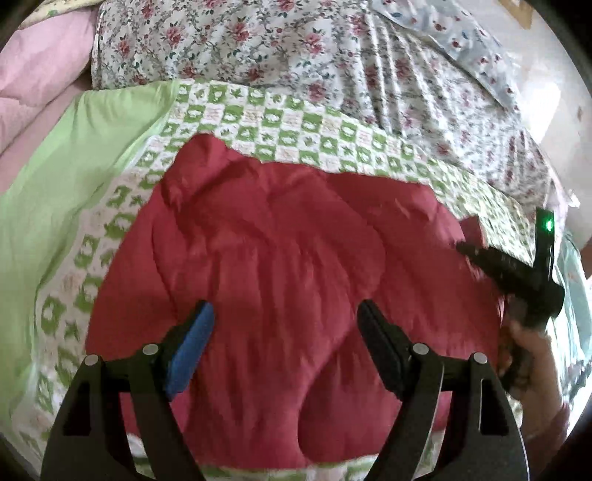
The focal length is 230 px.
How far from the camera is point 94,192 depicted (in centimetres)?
25.2

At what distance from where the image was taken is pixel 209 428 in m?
0.092

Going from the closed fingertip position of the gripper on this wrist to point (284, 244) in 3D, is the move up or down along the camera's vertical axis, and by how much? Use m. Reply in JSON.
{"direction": "up", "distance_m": 0.033}

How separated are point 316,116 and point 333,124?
0.038 meters

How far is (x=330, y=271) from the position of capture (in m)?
0.159

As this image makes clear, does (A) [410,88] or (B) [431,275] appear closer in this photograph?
(B) [431,275]

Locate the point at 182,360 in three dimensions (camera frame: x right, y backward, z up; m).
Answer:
(-0.039, -0.071, -0.045)

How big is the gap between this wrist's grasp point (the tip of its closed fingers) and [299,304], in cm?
1.4

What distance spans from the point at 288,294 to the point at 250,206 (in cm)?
7.3

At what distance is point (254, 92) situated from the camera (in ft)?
1.269

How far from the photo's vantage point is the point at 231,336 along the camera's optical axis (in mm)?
120

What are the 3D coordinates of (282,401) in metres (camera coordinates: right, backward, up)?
(-0.002, -0.105, -0.089)

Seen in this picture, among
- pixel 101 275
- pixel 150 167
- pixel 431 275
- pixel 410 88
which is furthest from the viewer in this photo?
pixel 410 88

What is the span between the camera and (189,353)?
0.256ft

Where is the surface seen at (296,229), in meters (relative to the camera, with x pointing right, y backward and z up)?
(0.009, -0.172, 0.009)

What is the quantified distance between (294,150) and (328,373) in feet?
1.230

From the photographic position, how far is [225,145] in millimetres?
205

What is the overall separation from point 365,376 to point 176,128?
0.481 m

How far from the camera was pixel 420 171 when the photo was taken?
1.458 feet

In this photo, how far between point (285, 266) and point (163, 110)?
0.443 metres

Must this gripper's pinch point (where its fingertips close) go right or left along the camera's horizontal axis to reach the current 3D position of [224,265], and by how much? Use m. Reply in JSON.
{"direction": "left", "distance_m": 0.039}

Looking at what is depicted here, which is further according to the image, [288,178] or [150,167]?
[150,167]

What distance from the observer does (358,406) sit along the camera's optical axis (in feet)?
0.344

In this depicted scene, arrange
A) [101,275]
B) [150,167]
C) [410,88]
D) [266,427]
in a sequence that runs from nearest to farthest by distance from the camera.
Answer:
[266,427] → [101,275] → [150,167] → [410,88]

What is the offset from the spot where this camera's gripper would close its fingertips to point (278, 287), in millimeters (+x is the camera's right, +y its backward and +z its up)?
(-4, -12, 6)

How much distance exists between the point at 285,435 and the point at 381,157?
0.503 metres

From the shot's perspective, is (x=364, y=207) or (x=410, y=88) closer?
(x=364, y=207)
